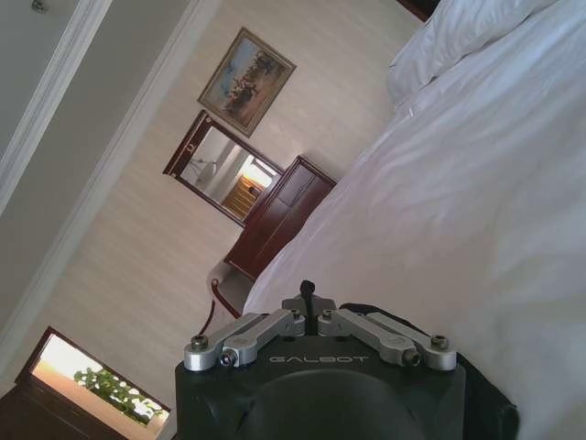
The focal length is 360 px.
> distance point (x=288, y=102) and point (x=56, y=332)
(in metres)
3.65 metres
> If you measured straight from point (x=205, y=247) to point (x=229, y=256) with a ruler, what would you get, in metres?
0.59 metres
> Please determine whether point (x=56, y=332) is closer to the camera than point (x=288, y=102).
no
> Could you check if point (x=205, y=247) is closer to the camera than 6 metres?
yes
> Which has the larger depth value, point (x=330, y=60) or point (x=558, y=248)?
point (x=330, y=60)
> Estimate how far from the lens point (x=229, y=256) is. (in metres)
3.24 metres
